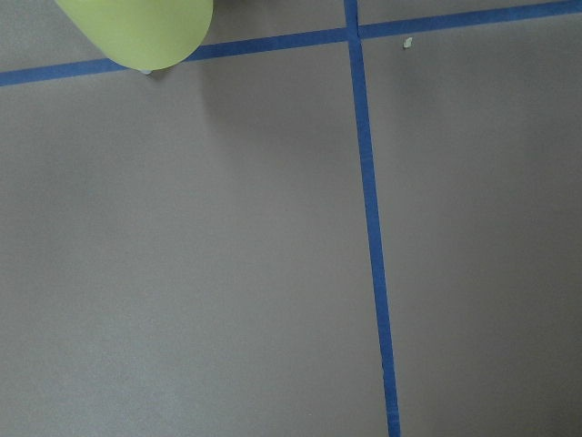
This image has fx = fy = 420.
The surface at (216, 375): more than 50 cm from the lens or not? no
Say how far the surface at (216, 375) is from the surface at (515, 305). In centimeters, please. 24.7 cm
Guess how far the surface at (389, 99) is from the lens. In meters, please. 0.321 m
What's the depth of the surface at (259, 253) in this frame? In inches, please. 13.2 in
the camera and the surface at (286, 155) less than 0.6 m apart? yes
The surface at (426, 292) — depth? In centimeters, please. 33.7 cm
